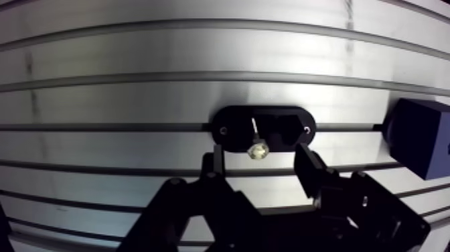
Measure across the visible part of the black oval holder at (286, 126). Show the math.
True span ~ 10.5 cm
Edge pixels: (210, 129), (316, 129)
Span in the image = 316 - 210 = 106 px
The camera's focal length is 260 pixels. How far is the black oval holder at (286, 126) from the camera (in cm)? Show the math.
Depth = focal length * true span / span in the image = 260 * 10.5 / 106 = 25.8 cm
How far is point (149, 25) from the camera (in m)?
0.227
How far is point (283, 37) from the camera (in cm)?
22.7
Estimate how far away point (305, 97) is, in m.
0.245
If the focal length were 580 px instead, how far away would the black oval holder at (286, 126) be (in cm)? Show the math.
Depth = focal length * true span / span in the image = 580 * 10.5 / 106 = 57.5 cm
